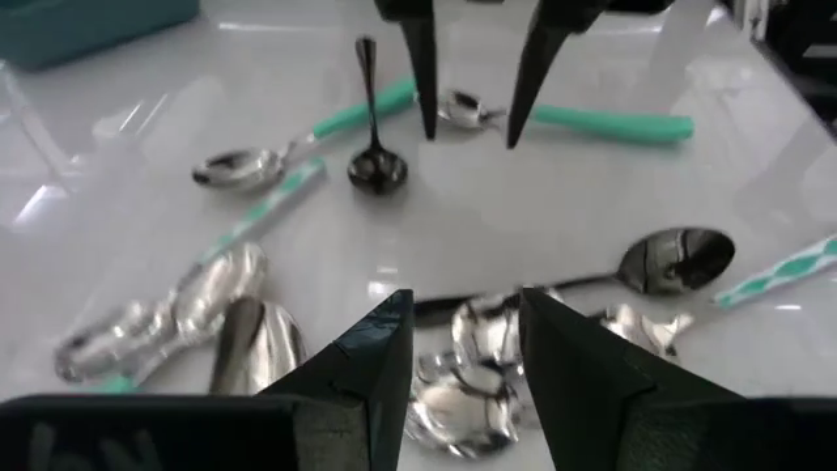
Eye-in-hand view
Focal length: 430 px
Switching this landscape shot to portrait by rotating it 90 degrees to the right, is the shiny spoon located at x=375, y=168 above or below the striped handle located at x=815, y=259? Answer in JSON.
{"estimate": "above"}
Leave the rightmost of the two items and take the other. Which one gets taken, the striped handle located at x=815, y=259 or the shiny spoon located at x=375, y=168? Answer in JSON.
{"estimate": "the shiny spoon"}
